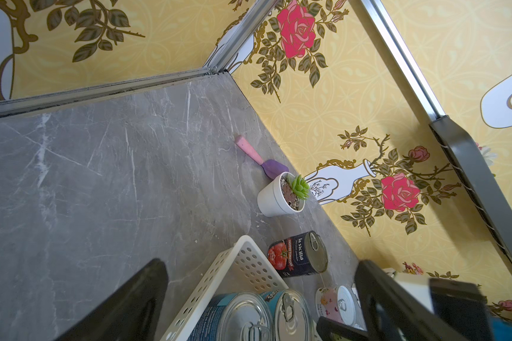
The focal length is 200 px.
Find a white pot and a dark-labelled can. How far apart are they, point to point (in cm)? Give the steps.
White pot: pixel (273, 205), depth ≈ 45.7 cm
Dark-labelled can: pixel (237, 317), depth ≈ 23.3 cm
Offset in the image plane ≈ 9.3 cm
Depth offset = 45.7 - 23.3 = 22.4 cm
Total distance = √(offset in the image plane² + depth offset²) = √(9.3² + 22.4²) = 24.3 cm
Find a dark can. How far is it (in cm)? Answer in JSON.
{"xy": [297, 255], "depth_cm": 39.1}
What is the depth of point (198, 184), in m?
0.40
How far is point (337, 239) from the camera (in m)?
0.69
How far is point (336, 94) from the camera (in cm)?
57.8
